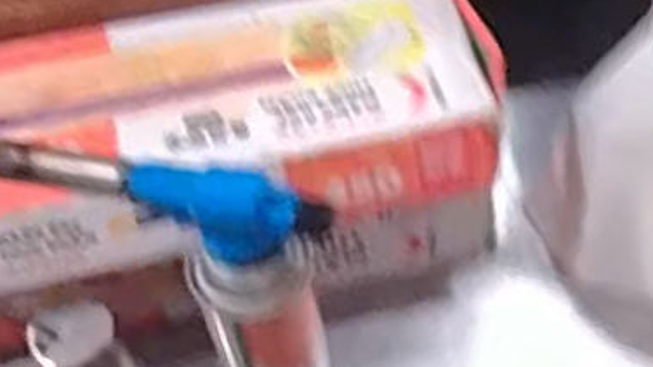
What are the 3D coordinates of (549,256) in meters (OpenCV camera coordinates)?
(0.154, 0.050, 0.677)

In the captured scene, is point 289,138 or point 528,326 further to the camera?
point 528,326

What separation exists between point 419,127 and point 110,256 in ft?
0.634

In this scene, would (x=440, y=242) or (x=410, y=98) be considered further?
(x=440, y=242)

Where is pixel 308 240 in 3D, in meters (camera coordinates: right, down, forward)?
(-0.009, 0.029, 0.511)

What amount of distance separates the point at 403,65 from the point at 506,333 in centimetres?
19.5

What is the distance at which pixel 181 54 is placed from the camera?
2.114 feet

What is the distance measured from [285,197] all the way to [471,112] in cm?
16.1

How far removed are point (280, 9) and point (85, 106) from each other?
14.0 cm

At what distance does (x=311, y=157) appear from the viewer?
0.584 m

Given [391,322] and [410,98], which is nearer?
[410,98]

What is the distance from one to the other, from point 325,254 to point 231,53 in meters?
0.148

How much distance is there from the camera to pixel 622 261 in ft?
2.058

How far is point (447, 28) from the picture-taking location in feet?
2.067

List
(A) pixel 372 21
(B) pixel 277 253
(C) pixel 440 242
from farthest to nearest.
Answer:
(C) pixel 440 242, (A) pixel 372 21, (B) pixel 277 253

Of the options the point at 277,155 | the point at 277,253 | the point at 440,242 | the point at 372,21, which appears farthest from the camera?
the point at 440,242

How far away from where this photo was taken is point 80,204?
569 mm

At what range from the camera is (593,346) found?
0.651 meters

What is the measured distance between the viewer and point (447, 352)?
0.659 meters

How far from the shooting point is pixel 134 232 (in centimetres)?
57.5

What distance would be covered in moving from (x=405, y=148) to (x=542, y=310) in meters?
0.168

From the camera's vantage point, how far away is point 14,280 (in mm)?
581

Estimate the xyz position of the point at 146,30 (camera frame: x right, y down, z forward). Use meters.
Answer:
(-0.116, -0.099, 0.654)
